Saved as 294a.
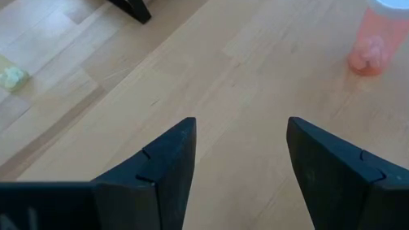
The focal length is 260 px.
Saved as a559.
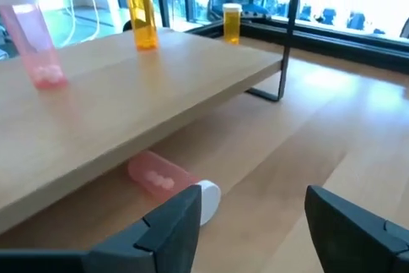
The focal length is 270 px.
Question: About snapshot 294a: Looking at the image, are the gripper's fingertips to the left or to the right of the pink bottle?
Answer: left

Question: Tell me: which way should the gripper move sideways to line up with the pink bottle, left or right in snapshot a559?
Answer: left

